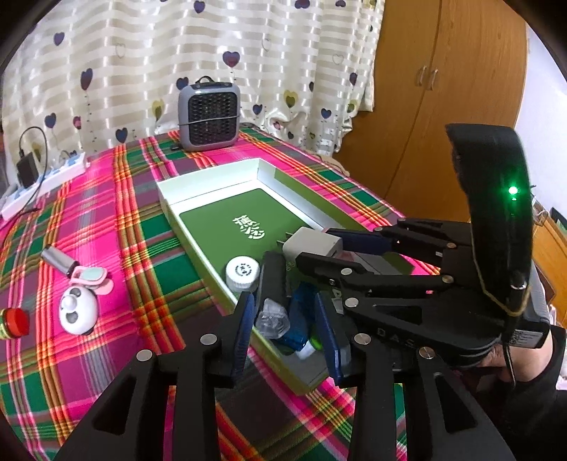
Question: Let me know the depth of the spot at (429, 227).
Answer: Approx. 14.6 centimetres.

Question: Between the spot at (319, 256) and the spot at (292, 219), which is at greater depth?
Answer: The spot at (292, 219).

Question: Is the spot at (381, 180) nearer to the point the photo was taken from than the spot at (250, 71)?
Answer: No.

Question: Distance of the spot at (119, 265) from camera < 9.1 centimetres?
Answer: No.

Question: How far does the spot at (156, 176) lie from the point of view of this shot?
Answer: Approx. 29.0 centimetres.

